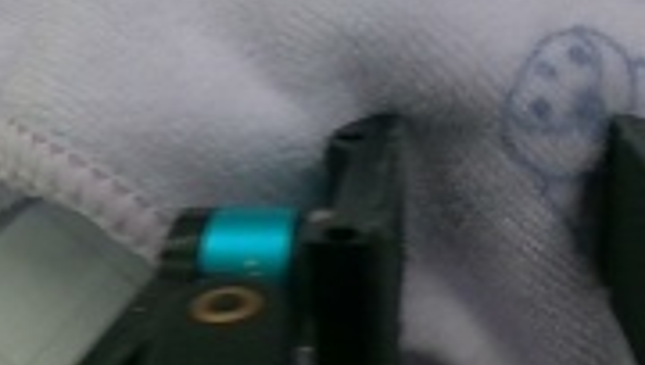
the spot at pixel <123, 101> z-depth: 10.1 centimetres
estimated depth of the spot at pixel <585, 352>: 9.2 centimetres
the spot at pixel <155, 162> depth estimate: 10.0 centimetres
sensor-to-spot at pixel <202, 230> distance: 8.4 centimetres
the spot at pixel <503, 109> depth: 9.8 centimetres
